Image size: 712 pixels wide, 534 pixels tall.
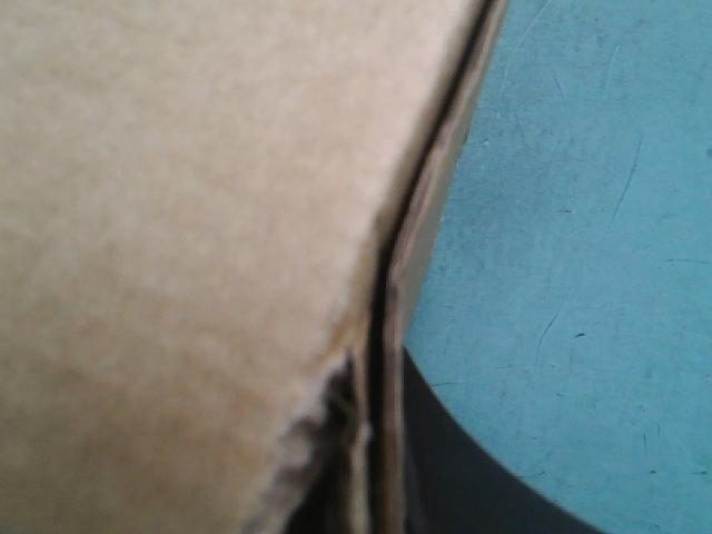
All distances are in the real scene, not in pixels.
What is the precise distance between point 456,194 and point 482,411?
0.098 meters

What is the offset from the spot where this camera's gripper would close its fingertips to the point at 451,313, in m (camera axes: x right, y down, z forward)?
(0.041, 0.000, 0.121)

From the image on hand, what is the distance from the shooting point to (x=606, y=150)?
0.262m

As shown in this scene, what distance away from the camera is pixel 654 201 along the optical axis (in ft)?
0.834

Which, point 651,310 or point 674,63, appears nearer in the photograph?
point 651,310

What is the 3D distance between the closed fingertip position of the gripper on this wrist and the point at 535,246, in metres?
0.155

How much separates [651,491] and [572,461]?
0.032 metres

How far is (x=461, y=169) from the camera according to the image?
0.262 meters

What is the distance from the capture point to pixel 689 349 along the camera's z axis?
23.6 cm

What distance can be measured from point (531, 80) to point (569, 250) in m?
0.088

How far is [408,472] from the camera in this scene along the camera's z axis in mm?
74

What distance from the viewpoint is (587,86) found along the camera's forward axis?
0.272 metres

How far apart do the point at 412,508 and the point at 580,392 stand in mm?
192

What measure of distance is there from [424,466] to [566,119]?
9.13 inches

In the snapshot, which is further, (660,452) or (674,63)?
(674,63)

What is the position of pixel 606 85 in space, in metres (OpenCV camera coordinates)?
(0.123, -0.076, 0.271)

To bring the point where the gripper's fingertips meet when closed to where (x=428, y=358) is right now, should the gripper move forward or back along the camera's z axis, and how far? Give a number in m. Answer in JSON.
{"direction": "forward", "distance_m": 0.116}

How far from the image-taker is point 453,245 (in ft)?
0.827

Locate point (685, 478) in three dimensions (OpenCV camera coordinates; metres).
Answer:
(0.133, 0.095, 0.222)

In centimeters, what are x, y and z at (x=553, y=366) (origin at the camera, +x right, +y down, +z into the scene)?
(8.5, 5.3, 23.6)

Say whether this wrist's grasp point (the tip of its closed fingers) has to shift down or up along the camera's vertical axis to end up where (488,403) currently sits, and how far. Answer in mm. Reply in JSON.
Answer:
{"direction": "down", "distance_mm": 36}

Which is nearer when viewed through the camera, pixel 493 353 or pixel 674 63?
pixel 493 353

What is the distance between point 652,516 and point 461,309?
0.356 ft

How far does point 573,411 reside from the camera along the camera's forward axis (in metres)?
0.231

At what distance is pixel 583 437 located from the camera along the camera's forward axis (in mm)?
228
